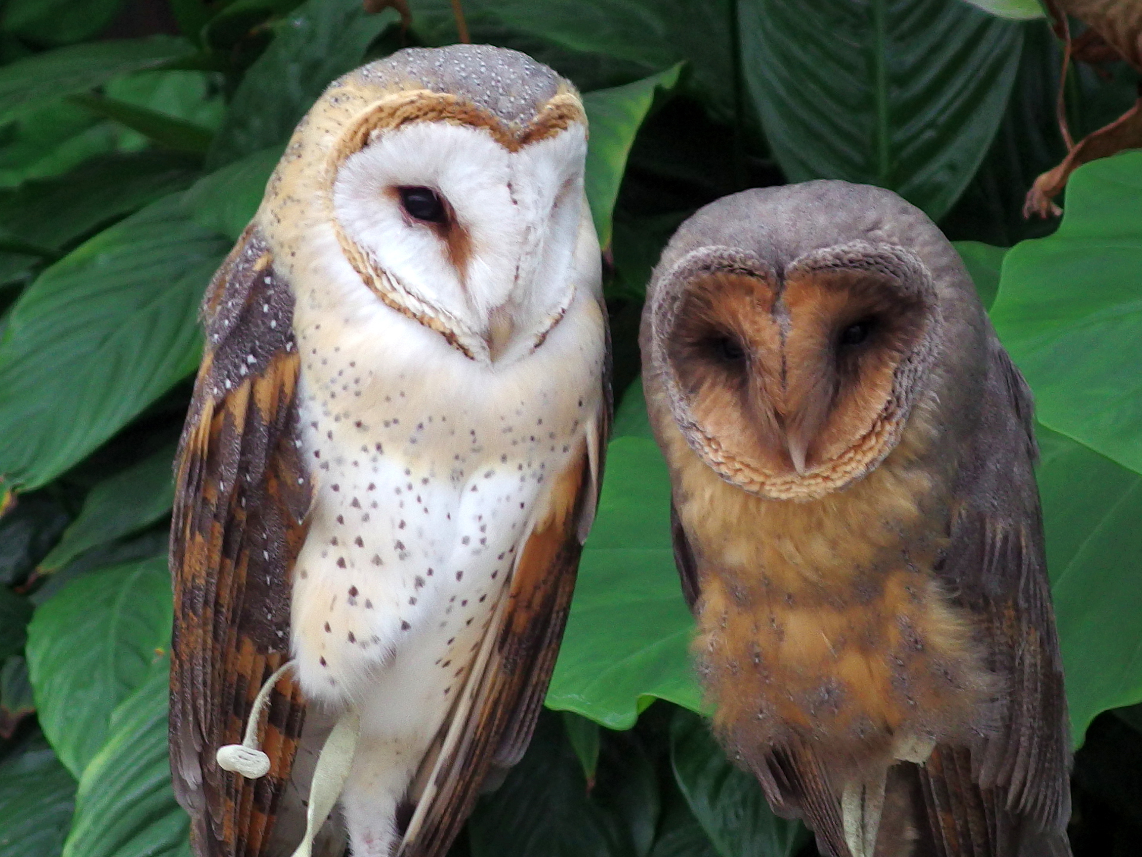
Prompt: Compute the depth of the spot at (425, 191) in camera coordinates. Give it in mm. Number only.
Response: 418

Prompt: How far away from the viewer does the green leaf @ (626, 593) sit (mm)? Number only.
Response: 561

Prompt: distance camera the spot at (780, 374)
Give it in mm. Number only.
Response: 400

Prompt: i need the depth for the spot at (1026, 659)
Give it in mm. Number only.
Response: 476

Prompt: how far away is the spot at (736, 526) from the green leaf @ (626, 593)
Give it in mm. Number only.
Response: 124

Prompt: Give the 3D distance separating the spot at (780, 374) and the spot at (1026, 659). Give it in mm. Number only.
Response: 124

